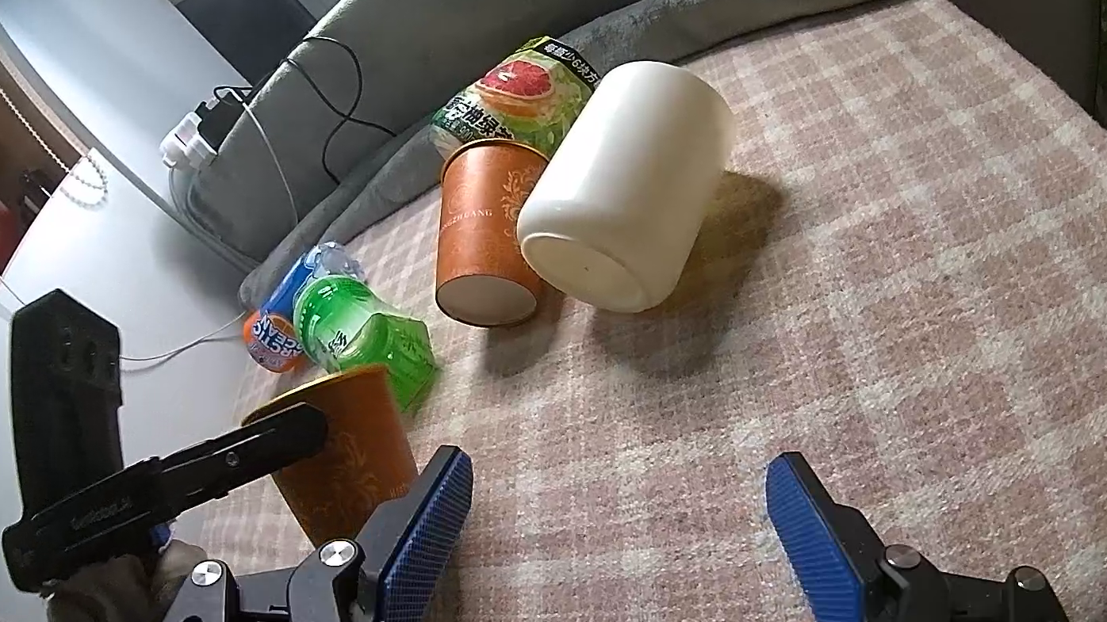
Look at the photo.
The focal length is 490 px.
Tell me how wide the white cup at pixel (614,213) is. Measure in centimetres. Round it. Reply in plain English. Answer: Somewhere near 7 centimeters.
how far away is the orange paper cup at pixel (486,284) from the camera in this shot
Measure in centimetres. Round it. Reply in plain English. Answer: Looks like 23 centimeters.
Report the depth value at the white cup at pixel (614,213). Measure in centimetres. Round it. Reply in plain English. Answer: The white cup at pixel (614,213) sits about 17 centimeters away.
